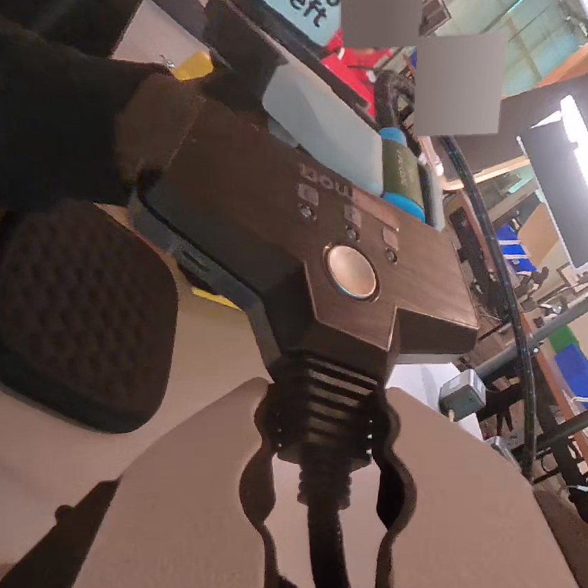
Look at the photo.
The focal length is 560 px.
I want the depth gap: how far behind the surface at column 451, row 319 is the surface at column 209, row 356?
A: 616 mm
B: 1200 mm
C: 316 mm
C: 316 mm
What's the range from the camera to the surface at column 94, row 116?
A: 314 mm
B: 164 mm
A: 314 mm
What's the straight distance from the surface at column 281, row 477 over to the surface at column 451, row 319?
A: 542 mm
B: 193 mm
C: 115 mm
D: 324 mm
D: 324 mm
